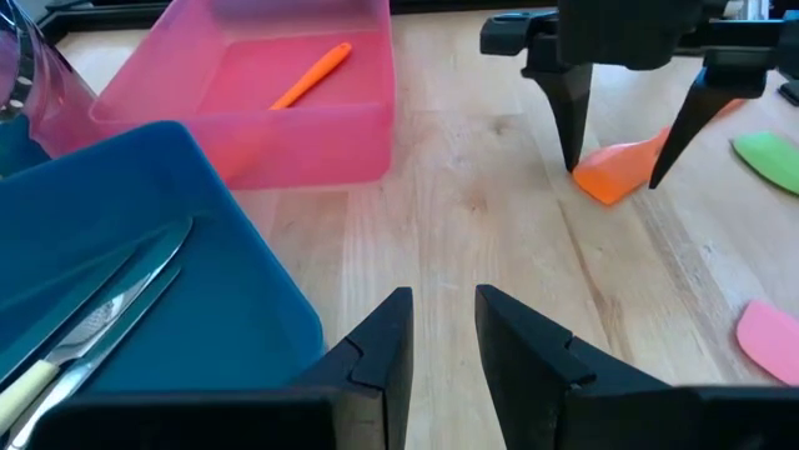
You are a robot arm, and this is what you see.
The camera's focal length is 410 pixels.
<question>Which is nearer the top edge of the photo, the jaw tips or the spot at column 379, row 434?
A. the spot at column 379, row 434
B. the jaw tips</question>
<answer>B. the jaw tips</answer>
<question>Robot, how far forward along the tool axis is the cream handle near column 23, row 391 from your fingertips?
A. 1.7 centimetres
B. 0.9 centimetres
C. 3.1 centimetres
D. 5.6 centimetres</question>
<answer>D. 5.6 centimetres</answer>
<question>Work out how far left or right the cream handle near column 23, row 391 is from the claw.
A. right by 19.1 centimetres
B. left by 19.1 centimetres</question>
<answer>B. left by 19.1 centimetres</answer>
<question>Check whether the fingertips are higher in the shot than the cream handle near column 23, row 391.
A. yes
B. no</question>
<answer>A. yes</answer>
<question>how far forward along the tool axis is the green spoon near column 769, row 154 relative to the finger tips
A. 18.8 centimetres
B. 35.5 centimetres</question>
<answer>A. 18.8 centimetres</answer>
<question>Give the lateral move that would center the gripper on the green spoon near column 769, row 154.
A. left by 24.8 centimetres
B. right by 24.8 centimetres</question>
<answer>B. right by 24.8 centimetres</answer>
